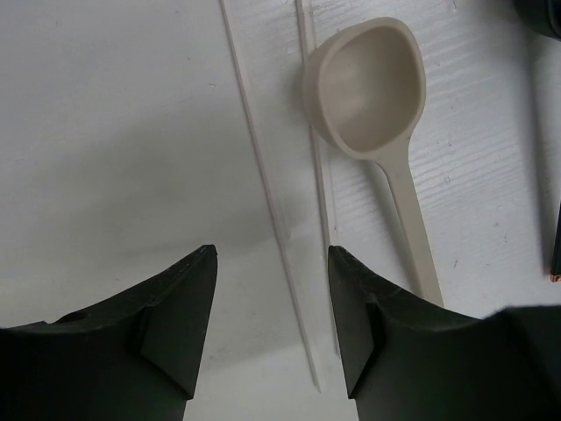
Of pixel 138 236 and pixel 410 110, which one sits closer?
pixel 410 110

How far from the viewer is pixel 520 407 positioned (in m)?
0.034

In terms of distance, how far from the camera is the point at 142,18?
0.132 meters

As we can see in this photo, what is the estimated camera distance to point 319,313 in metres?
0.194

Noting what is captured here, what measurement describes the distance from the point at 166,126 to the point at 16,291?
0.119 metres

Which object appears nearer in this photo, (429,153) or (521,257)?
(429,153)

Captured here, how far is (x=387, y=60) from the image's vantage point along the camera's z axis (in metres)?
0.132

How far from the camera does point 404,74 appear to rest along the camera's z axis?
131 mm

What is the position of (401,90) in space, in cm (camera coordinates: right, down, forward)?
(4.6, -4.9, 13.4)

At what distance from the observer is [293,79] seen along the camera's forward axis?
0.145 m

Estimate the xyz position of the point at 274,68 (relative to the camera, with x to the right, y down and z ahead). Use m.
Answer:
(-0.003, -0.061, 0.142)

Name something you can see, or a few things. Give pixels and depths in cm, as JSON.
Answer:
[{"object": "counter", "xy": [115, 132], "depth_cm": 14.7}, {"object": "beige spoon", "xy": [367, 88], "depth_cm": 14.5}, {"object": "pale sticks", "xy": [266, 193], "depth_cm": 16.3}]

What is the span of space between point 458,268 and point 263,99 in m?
0.139

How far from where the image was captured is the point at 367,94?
0.146 metres

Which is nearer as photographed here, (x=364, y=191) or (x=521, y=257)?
(x=364, y=191)

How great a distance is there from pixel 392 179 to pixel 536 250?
11.0 cm

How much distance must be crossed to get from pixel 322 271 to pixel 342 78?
0.096m

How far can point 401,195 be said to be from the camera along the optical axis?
0.494ft
